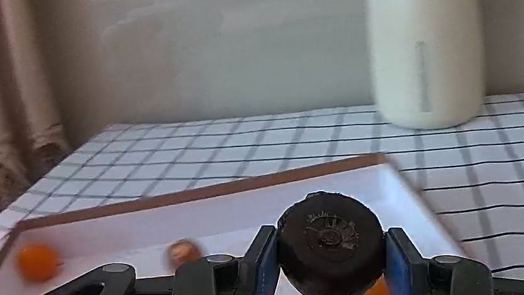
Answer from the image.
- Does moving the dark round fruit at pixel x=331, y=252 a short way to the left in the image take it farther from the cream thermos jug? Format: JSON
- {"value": "yes"}
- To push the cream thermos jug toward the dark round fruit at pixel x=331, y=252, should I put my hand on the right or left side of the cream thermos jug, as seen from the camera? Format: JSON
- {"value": "right"}
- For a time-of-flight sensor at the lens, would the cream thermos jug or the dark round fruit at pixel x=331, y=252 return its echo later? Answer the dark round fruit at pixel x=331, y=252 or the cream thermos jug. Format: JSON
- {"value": "the cream thermos jug"}
